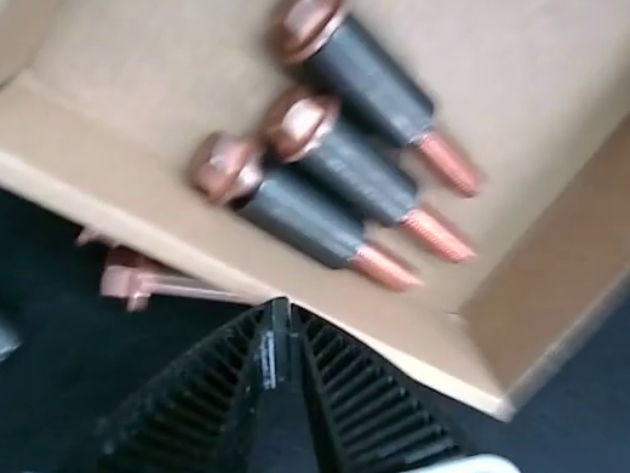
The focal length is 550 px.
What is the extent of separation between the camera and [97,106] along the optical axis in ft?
0.553

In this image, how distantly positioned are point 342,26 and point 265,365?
0.098m

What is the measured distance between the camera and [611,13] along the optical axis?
0.185 meters

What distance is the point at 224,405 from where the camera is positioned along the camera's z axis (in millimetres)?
97

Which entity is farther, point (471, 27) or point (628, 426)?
point (628, 426)

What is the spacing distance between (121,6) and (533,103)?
0.138m

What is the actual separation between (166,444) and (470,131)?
151 millimetres

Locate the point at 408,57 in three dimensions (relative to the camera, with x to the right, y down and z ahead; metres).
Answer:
(0.031, -0.058, 0.180)

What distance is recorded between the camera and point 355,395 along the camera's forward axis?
0.320ft

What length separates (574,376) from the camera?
235 millimetres

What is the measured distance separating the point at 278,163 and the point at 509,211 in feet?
0.314

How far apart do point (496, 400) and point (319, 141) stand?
108 mm

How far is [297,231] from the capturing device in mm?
179

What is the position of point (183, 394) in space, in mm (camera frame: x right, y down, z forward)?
(-23, 28, 97)

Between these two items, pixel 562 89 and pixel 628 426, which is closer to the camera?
pixel 562 89

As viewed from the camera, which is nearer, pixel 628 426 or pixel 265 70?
pixel 265 70

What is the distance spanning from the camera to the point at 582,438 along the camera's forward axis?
0.814 feet

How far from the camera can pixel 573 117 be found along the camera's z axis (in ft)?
0.656

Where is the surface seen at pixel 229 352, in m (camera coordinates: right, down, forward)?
(-0.017, 0.023, 0.112)

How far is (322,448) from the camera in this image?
9.5 cm

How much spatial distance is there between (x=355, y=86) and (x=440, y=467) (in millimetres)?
119
